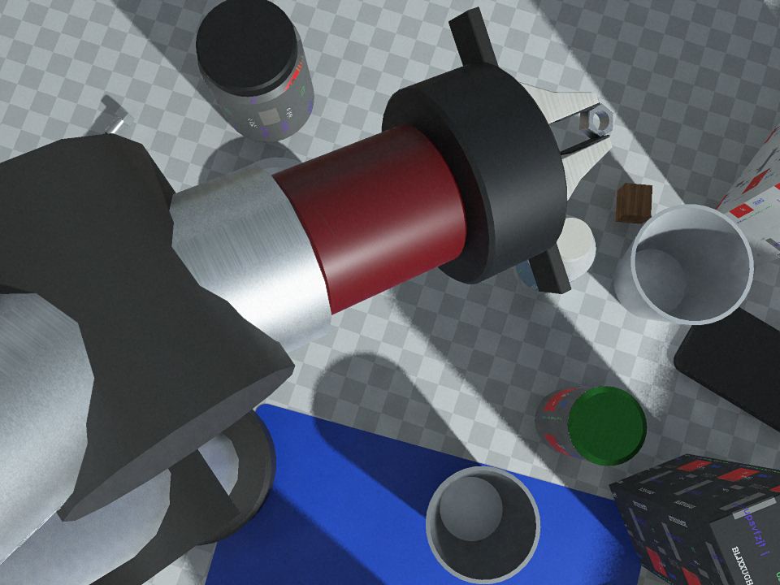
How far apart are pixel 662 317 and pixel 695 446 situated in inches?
5.57

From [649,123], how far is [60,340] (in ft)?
1.940

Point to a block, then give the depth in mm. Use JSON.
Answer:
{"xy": [634, 203], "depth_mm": 663}

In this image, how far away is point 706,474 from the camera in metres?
0.563

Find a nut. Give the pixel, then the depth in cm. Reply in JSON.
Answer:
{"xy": [604, 122], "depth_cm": 35.4}

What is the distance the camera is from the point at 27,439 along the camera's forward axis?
8.55 inches

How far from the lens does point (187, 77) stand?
27.82 inches

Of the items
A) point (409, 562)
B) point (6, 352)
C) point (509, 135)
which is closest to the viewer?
point (6, 352)

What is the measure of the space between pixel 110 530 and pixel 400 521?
34.4 centimetres

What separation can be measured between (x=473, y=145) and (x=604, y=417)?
304 mm

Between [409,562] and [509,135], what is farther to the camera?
[409,562]

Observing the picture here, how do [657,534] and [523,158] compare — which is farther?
[657,534]

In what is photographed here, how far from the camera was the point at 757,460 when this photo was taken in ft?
2.167

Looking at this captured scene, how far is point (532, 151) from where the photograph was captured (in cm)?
29.3

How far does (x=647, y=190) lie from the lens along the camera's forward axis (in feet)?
2.180

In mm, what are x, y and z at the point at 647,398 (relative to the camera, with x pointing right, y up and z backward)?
(216, -89, -668)

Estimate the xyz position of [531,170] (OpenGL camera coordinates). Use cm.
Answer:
(5.2, 4.5, -29.3)

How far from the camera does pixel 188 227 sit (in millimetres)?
265

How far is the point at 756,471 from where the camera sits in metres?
0.519
